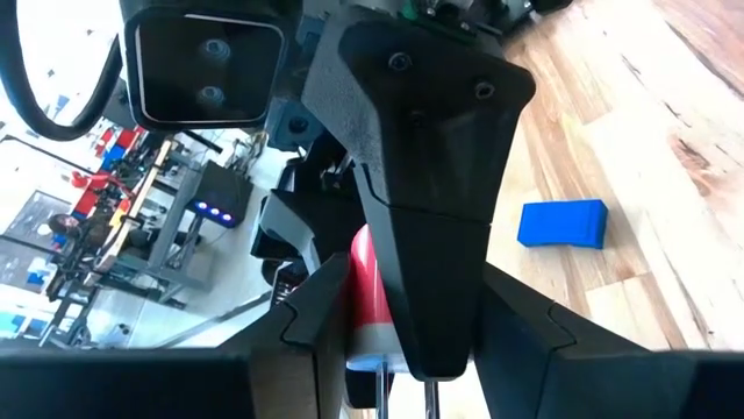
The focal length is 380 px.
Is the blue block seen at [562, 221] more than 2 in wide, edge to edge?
no
